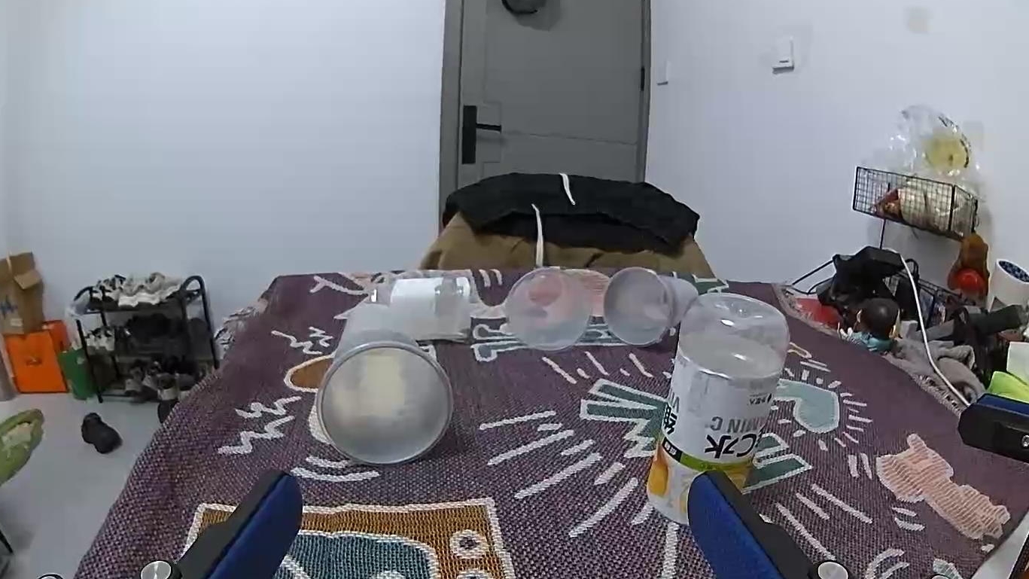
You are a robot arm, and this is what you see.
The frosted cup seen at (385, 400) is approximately 85 mm in width.
